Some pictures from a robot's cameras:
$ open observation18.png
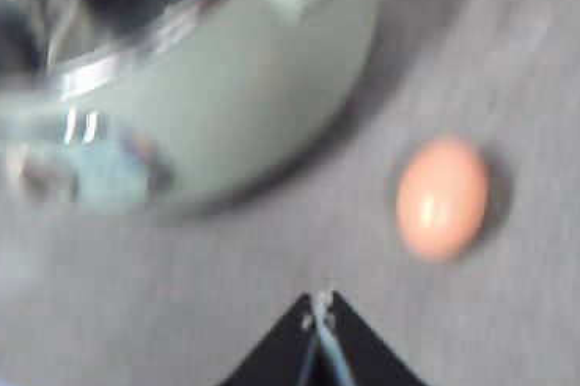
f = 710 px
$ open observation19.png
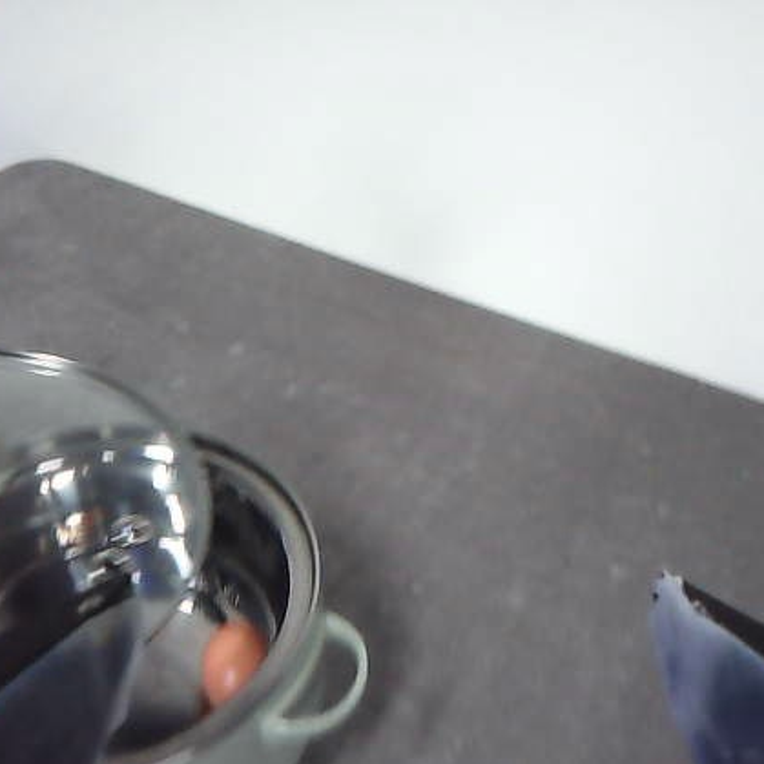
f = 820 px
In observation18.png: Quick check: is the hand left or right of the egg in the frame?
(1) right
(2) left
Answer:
(2) left
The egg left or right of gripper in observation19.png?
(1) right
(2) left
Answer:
(2) left
